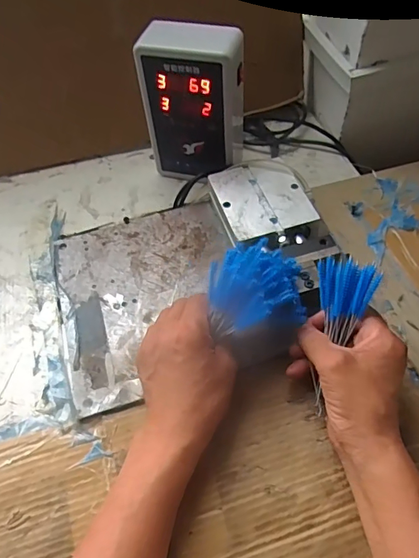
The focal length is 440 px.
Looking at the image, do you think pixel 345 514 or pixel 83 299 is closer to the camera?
pixel 345 514

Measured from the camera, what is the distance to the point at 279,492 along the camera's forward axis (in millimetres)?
373

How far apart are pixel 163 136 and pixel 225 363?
311 mm

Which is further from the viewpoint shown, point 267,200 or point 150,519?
point 267,200

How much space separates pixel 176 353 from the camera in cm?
36.6

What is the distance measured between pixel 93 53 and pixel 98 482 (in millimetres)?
601

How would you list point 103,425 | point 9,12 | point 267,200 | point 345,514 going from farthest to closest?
point 9,12, point 267,200, point 103,425, point 345,514

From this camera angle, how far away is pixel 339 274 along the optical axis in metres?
0.40

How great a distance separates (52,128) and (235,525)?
2.002 ft

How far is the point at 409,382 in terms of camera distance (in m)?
0.42

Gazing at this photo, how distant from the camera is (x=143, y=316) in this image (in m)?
0.47

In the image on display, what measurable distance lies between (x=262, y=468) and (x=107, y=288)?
0.811 feet

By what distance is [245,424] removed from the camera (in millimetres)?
404

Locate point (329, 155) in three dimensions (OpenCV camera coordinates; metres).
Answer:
(0.168, -0.173, 0.621)

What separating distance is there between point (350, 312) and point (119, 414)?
23.2 cm

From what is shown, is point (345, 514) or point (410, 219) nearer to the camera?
point (345, 514)

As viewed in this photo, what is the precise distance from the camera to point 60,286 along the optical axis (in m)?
0.50

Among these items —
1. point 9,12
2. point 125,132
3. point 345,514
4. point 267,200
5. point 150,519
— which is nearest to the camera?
point 150,519

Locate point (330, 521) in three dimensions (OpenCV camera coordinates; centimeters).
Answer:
(9.7, 19.6, 35.9)

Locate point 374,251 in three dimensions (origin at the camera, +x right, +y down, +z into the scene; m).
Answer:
(0.189, -0.032, 0.510)

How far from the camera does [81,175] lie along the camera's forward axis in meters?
0.63

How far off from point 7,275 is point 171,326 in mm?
258

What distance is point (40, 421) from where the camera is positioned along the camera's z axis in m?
0.42
